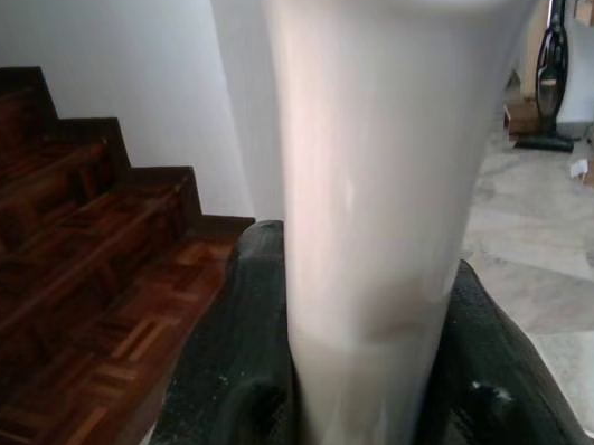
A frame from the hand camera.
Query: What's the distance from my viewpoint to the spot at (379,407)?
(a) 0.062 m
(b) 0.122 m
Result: (a) 0.062 m
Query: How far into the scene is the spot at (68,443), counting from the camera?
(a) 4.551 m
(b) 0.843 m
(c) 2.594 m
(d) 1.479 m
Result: (b) 0.843 m
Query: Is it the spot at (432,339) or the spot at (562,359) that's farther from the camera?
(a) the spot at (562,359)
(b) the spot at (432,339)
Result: (a) the spot at (562,359)
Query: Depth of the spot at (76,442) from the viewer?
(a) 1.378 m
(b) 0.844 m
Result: (b) 0.844 m
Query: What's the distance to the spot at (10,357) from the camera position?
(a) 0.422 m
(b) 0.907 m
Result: (b) 0.907 m
